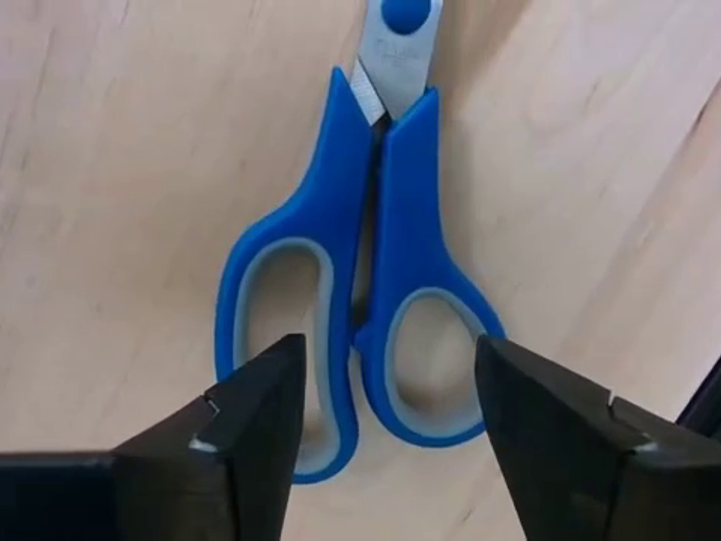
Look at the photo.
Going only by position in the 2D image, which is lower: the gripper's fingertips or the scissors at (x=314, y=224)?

The gripper's fingertips are lower in the 2D image.

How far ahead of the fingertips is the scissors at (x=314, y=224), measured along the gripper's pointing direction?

It's 9 mm.

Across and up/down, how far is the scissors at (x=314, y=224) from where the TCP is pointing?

19 mm left and 29 mm up.

